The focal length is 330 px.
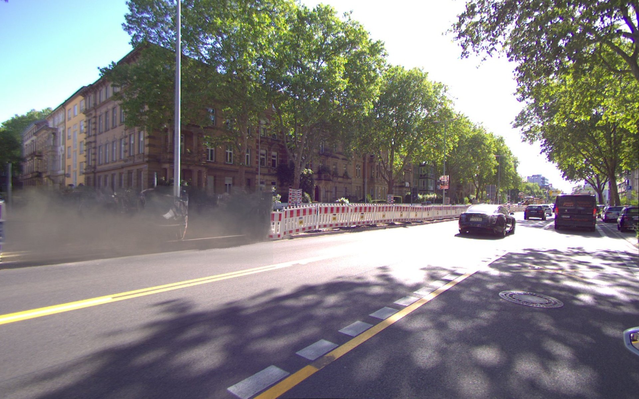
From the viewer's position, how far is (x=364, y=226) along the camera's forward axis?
51.0ft

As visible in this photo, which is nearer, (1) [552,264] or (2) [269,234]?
(1) [552,264]

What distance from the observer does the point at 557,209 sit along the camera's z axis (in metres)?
20.1

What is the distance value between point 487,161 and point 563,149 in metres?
29.2

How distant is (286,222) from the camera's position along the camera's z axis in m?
11.6

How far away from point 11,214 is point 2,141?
209 feet

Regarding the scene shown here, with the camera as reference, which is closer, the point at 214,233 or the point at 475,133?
the point at 214,233

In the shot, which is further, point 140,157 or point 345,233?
point 140,157

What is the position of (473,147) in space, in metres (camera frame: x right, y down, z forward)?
(31.27, -10.74, 67.81)

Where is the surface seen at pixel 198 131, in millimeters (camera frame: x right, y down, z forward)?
(-12183, -6743, 32437)

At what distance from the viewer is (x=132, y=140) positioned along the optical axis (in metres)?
31.9

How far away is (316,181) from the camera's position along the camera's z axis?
50454 millimetres

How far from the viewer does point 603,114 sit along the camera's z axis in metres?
19.7

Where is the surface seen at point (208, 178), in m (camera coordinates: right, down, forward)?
(-12.52, -2.47, 36.21)

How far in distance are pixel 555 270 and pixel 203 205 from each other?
26.5 meters

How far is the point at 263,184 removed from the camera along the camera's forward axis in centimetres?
4268

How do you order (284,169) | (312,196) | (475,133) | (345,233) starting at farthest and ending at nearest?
1. (475,133)
2. (312,196)
3. (284,169)
4. (345,233)

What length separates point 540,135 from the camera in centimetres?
4178

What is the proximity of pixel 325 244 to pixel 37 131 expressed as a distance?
8135cm

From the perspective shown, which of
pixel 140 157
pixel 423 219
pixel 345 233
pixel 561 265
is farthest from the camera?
pixel 140 157

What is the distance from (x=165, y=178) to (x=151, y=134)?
13.8ft

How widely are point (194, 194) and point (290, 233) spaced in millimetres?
23090

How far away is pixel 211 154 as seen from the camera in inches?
1439
